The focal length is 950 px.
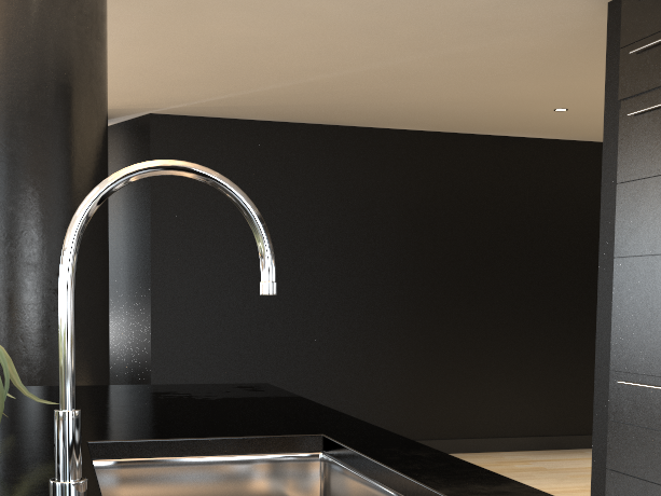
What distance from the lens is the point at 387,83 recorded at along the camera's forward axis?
21.2ft

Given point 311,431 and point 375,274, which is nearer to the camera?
point 311,431

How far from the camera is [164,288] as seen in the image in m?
7.48

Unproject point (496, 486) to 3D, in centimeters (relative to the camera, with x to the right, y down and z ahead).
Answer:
(22, 32, 124)

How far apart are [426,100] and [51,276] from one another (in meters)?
3.96

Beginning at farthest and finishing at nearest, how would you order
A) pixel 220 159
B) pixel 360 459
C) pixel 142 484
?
pixel 220 159
pixel 142 484
pixel 360 459

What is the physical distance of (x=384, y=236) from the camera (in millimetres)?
8018

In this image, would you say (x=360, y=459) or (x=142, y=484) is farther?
(x=142, y=484)

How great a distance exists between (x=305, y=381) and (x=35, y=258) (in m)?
4.41

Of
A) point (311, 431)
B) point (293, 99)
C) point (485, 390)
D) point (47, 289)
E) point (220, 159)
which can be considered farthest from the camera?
point (485, 390)

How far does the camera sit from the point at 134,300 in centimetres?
766

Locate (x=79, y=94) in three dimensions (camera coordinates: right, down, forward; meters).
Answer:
(-0.98, -0.59, 3.80)

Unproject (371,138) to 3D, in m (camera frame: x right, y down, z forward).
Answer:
(0.34, -0.89, 8.02)

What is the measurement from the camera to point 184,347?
7.50 m

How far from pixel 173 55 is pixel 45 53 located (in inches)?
85.3

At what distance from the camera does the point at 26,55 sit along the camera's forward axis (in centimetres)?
360

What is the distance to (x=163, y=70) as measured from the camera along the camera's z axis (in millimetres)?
6163

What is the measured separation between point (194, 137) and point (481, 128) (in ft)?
7.73

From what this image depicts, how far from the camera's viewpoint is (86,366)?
12.4ft

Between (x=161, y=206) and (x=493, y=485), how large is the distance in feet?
21.2

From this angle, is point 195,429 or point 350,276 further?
point 350,276

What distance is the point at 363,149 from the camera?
26.3ft

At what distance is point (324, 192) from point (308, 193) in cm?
13
